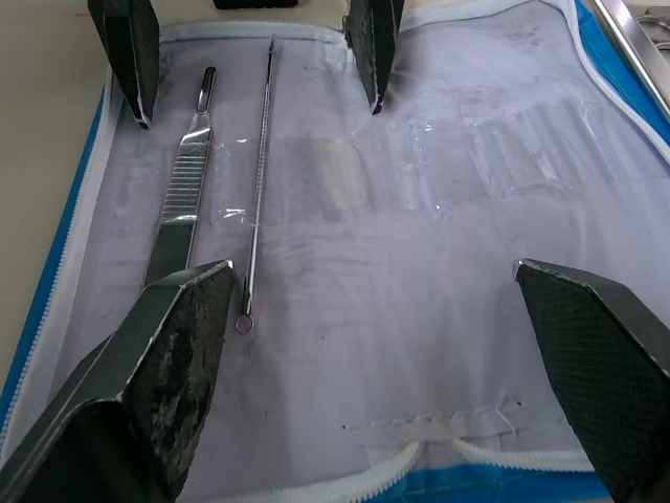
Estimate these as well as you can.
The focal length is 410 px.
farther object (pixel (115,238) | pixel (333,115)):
pixel (333,115)
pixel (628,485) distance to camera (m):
0.06
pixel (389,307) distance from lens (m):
0.10
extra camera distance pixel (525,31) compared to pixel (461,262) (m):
0.04
